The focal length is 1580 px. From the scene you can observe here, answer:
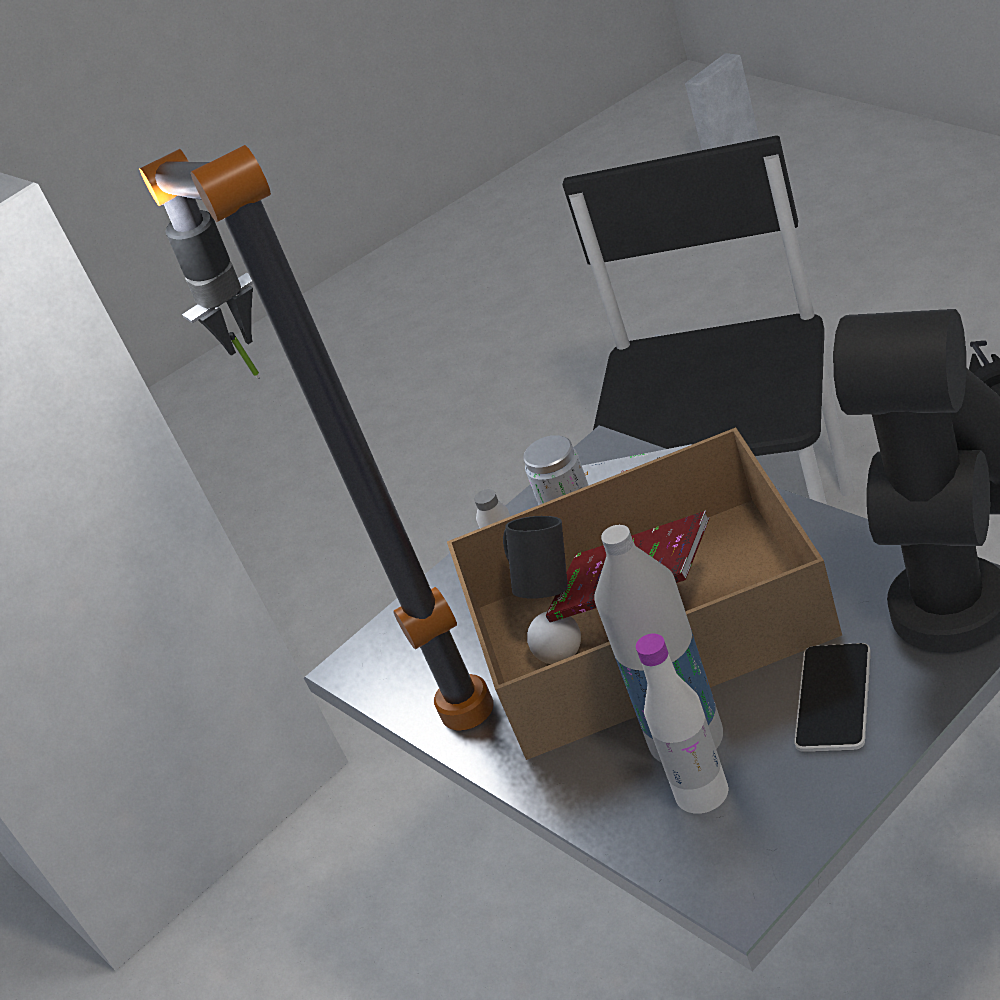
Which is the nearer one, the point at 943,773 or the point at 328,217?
the point at 943,773

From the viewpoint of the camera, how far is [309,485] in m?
4.084

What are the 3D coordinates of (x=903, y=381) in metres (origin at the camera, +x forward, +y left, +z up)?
(1.573, -0.401, 0.118)

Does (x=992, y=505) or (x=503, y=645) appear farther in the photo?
(x=503, y=645)

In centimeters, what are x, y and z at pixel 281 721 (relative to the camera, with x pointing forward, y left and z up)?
(308.4, 42.5, -43.1)

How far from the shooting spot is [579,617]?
2.026 meters

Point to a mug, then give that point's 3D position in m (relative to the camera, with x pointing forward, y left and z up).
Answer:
(536, 556), at (1.916, -0.044, -0.068)

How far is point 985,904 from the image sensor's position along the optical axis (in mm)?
2529

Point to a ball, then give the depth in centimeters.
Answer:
(553, 638), 192.8 centimeters

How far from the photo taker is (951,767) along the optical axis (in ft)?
9.053

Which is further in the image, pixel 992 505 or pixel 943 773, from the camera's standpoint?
pixel 943 773

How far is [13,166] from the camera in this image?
14.150ft

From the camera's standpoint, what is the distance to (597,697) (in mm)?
1834

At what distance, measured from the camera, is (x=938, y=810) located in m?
2.698

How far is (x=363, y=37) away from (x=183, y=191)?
10.403 feet

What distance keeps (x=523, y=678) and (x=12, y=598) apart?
46.31 inches

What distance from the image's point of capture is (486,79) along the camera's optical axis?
5.020 meters

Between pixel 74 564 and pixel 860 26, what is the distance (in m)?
2.999

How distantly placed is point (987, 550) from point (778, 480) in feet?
1.736
